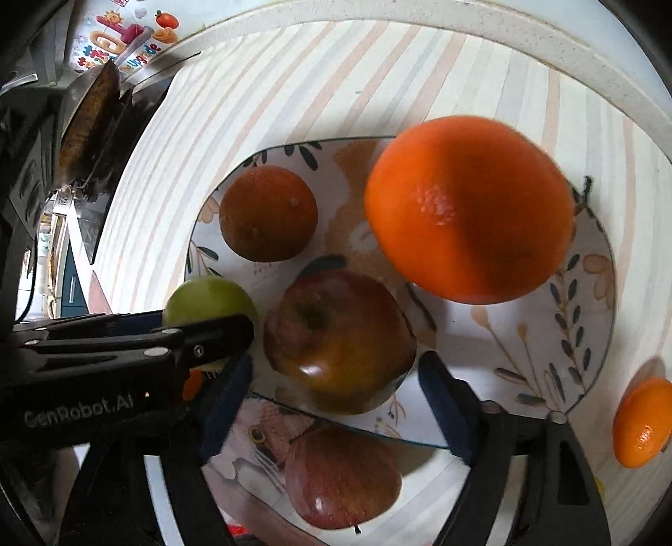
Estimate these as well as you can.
Question: To push the brownish apple at (337, 334) toward the orange at (470, 211), which side of the brownish apple at (337, 334) does my hand go on, right or left, from the camera's view?
Answer: Left

Question: With zero at the image's left edge, would a horizontal ruler reading at the brownish apple at (337, 334) exceed one at the orange at (470, 211)?
Answer: No

Question: Which half of the picture (left or right) would you mask so that the part of the floral plate at (533, 353) stays visible?
Answer: Left

